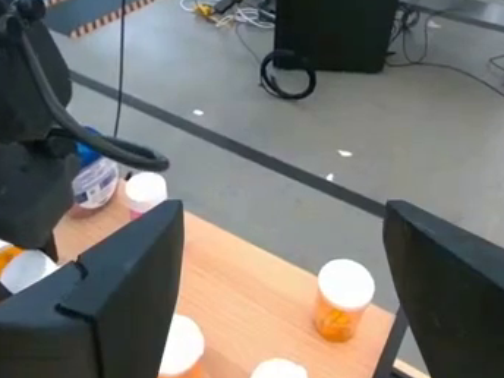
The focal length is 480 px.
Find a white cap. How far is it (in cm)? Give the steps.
Pixel: (346, 282)
Opposite edges: (318, 284), (374, 284)
Span in the image = 374 − 318 = 56 px
Actual span ≈ 4.6 cm
Depth = focal length × actual span ÷ span in the image = 480 × 4.6 ÷ 56 = 39.4 cm
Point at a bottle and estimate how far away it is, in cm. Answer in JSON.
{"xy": [95, 179], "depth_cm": 50.3}
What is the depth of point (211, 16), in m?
3.12
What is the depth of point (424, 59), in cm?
270.2
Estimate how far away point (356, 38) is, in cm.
241.6
